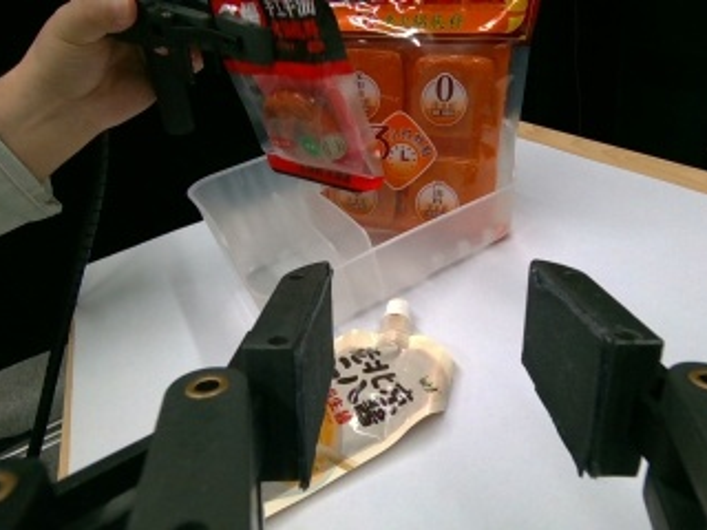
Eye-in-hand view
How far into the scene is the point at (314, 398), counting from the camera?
roughly 8.2 centimetres
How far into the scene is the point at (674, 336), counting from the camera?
roughly 26.9 centimetres
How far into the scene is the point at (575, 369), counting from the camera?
roughly 7.8 centimetres
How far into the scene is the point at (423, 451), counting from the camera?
roughly 24.8 centimetres
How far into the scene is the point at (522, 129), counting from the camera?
roughly 62.2 centimetres
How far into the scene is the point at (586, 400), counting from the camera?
roughly 7.4 centimetres
